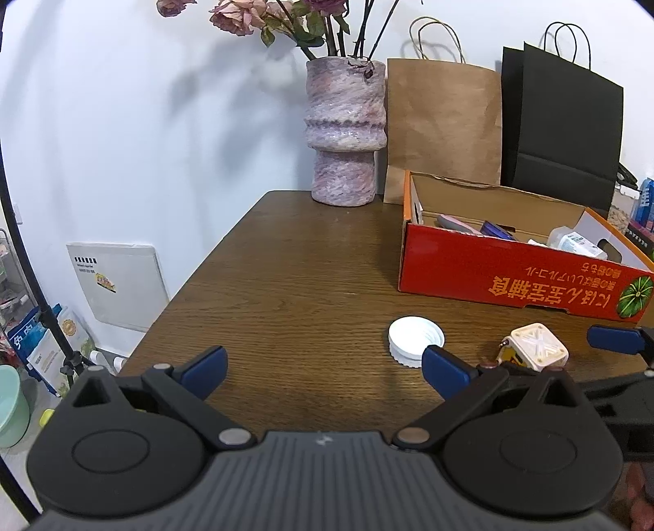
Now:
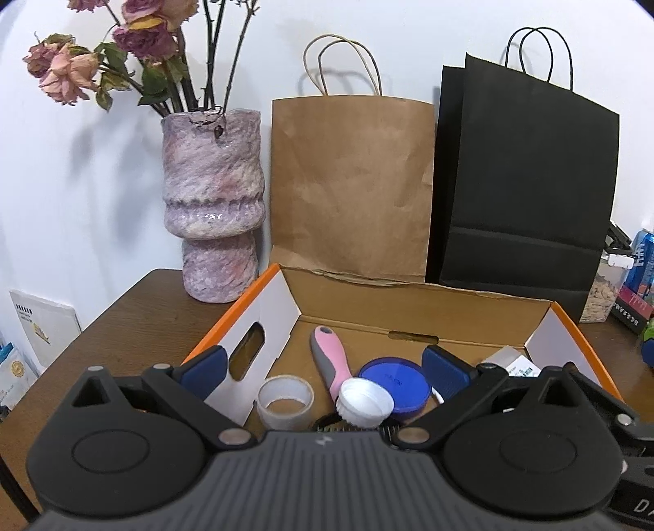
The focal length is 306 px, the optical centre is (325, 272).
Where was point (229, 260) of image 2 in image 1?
[363, 171]
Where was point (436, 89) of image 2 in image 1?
[497, 62]
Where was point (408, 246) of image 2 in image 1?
[488, 167]
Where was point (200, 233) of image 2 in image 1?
[350, 146]
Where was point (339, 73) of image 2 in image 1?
[430, 45]
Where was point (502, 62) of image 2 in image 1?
[541, 46]
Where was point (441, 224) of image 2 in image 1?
[509, 153]
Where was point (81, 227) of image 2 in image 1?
[178, 162]
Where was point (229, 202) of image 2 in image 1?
[371, 125]
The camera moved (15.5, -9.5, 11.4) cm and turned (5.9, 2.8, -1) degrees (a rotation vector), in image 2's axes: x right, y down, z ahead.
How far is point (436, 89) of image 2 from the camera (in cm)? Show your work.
Match in image 1: (497, 62)
Lens distortion: too large to triangulate
Estimated depth ≈ 33.5 cm
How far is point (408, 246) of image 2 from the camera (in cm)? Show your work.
Match in image 1: (488, 167)
Lens distortion: too large to triangulate
Estimated depth ≈ 35.1 cm
